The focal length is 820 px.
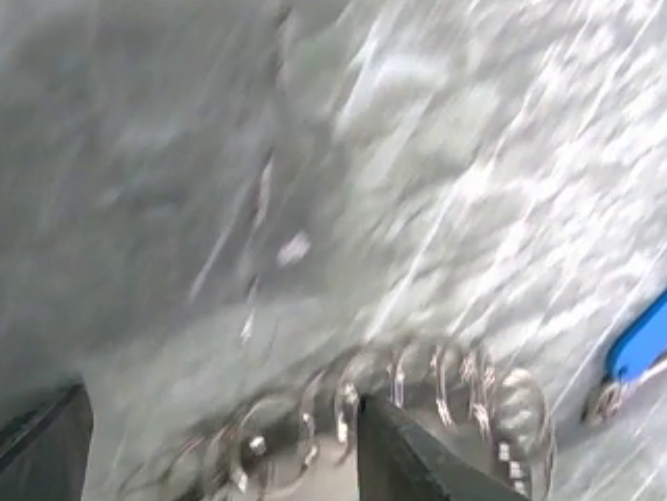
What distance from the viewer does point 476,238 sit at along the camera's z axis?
0.192 meters

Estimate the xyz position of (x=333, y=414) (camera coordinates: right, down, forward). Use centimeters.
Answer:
(0.0, 4.0, 19.6)

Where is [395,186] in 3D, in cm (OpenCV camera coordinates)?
(1.2, -1.3, 16.7)

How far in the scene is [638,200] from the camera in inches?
8.96

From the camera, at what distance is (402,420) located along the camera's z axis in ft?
0.413

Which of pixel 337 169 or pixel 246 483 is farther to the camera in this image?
pixel 246 483

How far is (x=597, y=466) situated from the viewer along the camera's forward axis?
0.323 m

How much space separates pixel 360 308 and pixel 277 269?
0.029 meters

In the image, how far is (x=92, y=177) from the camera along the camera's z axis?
0.124 m

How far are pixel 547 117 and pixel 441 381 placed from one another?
2.85 inches

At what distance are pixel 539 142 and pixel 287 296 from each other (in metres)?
0.067

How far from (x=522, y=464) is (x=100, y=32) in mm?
206

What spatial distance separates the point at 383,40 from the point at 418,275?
0.060 meters

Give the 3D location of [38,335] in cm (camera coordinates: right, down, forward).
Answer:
(-5.0, 1.4, 13.3)

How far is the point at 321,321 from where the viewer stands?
6.93 inches

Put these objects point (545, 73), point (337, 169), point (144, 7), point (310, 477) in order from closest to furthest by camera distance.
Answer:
point (144, 7)
point (337, 169)
point (545, 73)
point (310, 477)

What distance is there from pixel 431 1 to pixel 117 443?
0.102 m

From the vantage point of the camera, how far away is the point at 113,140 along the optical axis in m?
0.123

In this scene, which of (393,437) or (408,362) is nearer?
(393,437)

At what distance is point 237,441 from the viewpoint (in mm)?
180

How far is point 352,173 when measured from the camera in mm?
158

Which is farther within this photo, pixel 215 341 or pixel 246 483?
pixel 246 483

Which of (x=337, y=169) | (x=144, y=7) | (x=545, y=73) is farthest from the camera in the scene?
(x=545, y=73)
